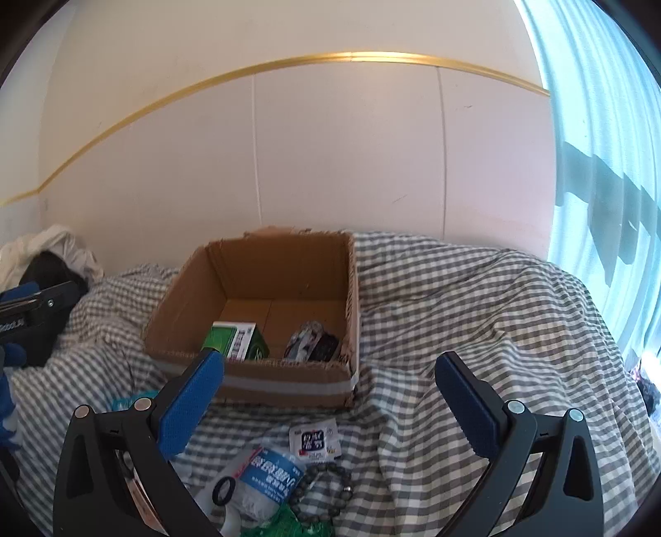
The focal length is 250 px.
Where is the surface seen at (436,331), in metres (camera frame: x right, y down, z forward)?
(0.170, 0.088, 0.376)

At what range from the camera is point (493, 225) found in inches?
19.25

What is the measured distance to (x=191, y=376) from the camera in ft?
0.265

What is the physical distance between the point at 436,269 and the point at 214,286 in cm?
40.8

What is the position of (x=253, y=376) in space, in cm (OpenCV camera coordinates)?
(-8.3, 10.8, 25.0)

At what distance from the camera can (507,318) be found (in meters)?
0.333

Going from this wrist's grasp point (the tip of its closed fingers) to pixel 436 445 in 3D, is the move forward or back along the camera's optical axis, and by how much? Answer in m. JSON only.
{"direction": "forward", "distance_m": 0.069}

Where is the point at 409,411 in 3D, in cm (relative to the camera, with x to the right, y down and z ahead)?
(10.2, 17.5, 28.6)

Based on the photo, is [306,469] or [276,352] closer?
[306,469]

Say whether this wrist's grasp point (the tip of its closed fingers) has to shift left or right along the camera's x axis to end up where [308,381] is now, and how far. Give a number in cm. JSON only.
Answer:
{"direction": "left", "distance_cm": 2.3}

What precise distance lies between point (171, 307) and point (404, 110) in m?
0.554

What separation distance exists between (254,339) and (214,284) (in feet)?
0.554

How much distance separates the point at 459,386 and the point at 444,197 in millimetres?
490

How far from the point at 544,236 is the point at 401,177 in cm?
41.8

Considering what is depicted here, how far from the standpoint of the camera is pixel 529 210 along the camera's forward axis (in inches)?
18.10

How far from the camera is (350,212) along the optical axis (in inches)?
20.36

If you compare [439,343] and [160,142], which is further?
[160,142]

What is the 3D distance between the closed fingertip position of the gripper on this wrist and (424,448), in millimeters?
189

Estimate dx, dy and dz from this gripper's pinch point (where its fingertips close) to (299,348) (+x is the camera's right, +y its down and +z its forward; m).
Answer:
(-0.045, 0.067, 0.224)

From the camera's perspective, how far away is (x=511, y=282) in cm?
37.8

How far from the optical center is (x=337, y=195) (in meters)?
0.505

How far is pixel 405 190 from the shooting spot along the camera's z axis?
487 millimetres

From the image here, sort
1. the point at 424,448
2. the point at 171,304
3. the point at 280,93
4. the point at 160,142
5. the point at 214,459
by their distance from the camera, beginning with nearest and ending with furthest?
the point at 424,448 → the point at 214,459 → the point at 171,304 → the point at 280,93 → the point at 160,142

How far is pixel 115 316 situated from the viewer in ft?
1.433

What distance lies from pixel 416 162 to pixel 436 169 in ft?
0.154

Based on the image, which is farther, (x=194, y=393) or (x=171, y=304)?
(x=171, y=304)

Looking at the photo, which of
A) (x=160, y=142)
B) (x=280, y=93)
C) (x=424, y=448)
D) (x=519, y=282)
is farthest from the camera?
(x=160, y=142)
